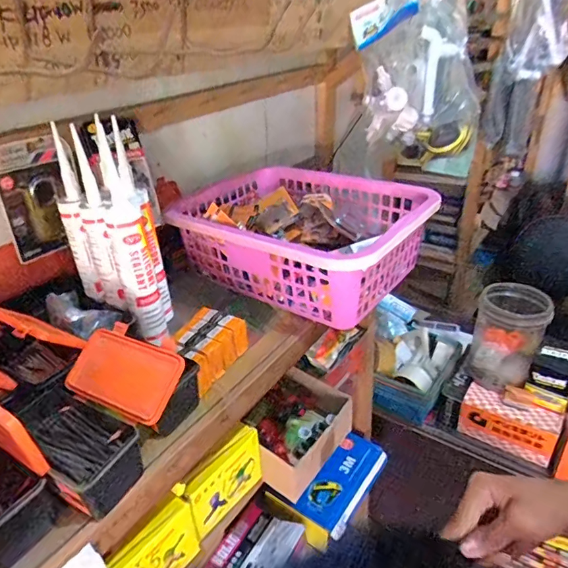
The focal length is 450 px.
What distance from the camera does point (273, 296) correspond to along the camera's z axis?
2.359 ft

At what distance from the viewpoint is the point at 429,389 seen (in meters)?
1.011

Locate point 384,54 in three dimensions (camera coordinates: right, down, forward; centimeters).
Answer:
(17.3, -39.6, 77.7)

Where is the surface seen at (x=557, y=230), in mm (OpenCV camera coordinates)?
(1174, -231, 1948)

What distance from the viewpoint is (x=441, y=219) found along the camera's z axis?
1644 mm

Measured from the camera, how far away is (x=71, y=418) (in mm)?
488

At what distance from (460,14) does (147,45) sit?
69.1cm

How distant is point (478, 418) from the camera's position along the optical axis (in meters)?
0.989

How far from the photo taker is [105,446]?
463mm

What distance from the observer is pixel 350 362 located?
3.288 ft

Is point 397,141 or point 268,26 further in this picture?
point 397,141

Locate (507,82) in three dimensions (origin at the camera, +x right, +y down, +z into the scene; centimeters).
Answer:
(64.4, -58.0, 130.3)

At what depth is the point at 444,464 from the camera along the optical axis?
1.056m

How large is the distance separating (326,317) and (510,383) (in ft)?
1.776

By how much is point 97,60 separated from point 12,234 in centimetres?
36.8

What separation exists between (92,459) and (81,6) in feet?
1.393

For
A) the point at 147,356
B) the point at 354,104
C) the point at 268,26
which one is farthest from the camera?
the point at 354,104

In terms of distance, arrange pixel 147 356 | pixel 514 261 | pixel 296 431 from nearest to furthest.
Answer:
pixel 147 356, pixel 296 431, pixel 514 261

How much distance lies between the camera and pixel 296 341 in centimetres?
68.0

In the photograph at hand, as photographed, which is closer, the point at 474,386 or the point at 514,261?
the point at 474,386

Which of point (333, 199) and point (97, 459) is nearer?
point (97, 459)

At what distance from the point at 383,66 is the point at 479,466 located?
2.845ft

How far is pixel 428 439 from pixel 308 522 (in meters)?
0.343
